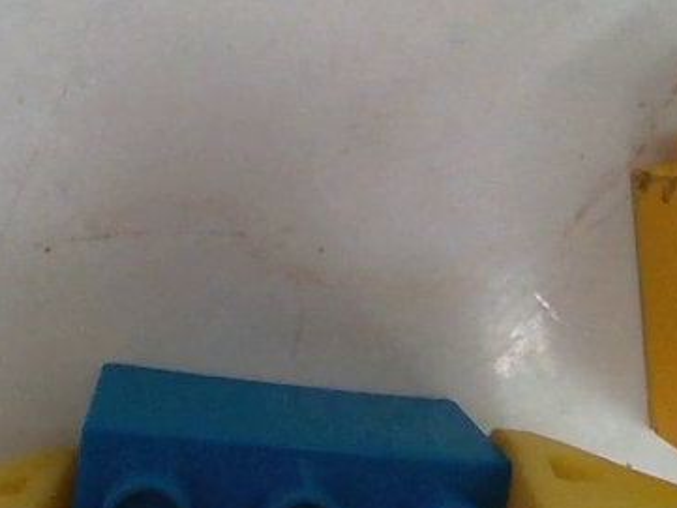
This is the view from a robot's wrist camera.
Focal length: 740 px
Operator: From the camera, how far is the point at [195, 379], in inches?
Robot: Around 4 in.
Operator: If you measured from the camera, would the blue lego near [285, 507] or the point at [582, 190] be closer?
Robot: The blue lego near [285, 507].
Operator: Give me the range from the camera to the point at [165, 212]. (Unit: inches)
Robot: Around 4 in.
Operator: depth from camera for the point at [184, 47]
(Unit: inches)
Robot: Around 3 in.
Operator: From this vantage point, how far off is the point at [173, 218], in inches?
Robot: Around 4 in.
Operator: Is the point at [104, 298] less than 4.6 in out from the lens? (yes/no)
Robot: Yes.
